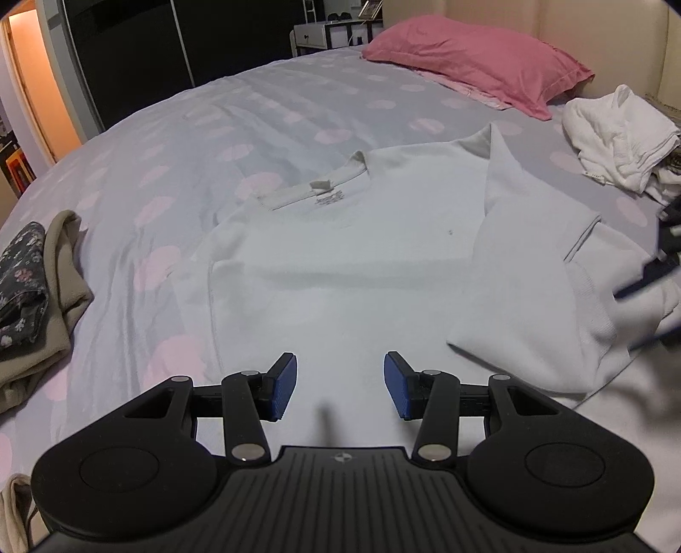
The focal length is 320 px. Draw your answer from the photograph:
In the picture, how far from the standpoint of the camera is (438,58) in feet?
2.340

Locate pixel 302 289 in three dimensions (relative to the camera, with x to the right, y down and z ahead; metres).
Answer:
(-0.034, 0.004, 0.279)

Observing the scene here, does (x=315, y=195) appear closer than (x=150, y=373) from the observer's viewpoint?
No

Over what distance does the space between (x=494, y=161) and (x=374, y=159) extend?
164 mm

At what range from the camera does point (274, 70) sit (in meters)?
0.979

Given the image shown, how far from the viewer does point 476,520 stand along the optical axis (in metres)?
0.042

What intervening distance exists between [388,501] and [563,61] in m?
1.076

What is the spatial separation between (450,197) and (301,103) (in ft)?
1.592

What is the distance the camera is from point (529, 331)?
0.216 m

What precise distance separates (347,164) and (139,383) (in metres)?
0.370

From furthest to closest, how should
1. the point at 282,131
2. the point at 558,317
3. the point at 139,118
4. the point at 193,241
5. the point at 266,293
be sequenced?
the point at 139,118, the point at 282,131, the point at 193,241, the point at 266,293, the point at 558,317

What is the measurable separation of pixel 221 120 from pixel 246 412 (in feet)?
2.485

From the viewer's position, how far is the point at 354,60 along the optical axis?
96.6 cm

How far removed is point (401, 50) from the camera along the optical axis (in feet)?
2.638

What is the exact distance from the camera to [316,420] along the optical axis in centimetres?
20.3

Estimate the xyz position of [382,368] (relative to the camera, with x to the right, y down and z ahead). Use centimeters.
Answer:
(3.0, 6.1, 22.7)

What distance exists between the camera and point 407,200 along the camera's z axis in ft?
1.187

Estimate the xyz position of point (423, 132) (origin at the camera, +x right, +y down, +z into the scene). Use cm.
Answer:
(14.3, -26.7, 49.8)

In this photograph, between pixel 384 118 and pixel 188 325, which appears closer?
pixel 188 325

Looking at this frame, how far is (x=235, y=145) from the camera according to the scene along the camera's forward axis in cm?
53.0

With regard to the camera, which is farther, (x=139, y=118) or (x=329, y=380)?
(x=139, y=118)

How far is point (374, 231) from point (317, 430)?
0.211 meters

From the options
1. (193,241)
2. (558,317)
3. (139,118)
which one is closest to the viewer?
(558,317)
